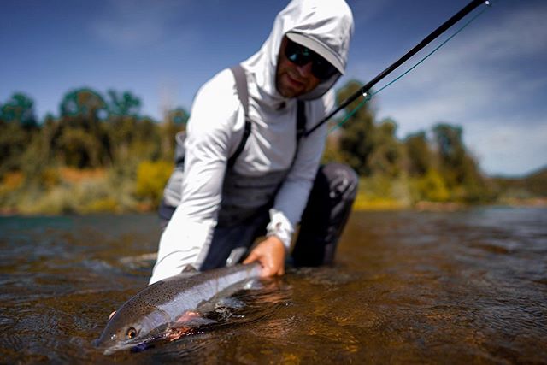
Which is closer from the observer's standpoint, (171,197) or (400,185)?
(171,197)

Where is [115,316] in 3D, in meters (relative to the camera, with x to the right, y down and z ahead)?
(-0.68, 0.58, 1.53)

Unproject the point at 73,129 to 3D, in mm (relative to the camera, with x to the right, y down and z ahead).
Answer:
(-28138, -7471, 49812)

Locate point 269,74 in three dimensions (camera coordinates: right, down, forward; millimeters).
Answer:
(-30, -841, 2760)

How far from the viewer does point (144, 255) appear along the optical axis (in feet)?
14.9

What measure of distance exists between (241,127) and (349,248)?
265 cm

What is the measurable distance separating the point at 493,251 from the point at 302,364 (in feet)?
11.6

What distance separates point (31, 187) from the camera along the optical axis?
1116 inches

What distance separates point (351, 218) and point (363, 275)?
422 inches

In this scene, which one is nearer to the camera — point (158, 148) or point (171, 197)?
point (171, 197)

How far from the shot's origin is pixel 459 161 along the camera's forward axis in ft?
130

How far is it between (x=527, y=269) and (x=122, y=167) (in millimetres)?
32284

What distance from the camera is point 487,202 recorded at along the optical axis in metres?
31.8

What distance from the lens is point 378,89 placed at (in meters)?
2.54

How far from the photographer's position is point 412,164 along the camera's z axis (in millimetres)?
41562

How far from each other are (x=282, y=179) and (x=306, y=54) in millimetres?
1271

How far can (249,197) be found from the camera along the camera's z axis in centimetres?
333

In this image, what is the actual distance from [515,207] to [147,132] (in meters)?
44.5

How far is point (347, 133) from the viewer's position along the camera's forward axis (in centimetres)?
3584

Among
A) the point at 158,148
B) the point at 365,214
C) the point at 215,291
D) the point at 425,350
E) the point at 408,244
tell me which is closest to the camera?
the point at 425,350

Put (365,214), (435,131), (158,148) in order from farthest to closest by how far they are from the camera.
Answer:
(435,131) > (158,148) > (365,214)

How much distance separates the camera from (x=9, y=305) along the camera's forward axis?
211cm

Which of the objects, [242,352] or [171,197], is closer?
[242,352]
